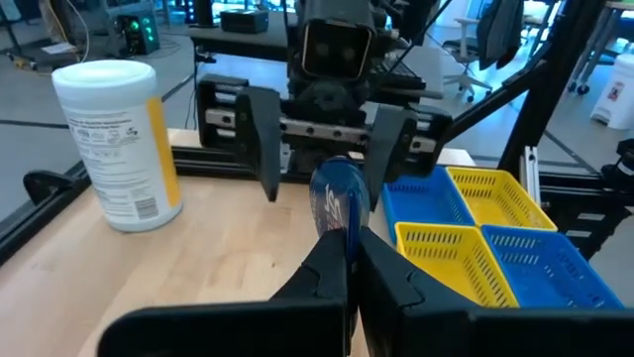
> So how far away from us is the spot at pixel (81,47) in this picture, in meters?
3.606 meters
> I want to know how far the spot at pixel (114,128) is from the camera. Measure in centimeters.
36.5 centimeters
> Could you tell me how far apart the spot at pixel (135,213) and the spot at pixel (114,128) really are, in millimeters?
125 millimeters
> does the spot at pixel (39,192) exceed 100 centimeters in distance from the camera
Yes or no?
no
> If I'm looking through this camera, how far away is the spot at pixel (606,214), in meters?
0.580 meters
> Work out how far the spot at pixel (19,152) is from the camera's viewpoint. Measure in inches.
83.7 inches
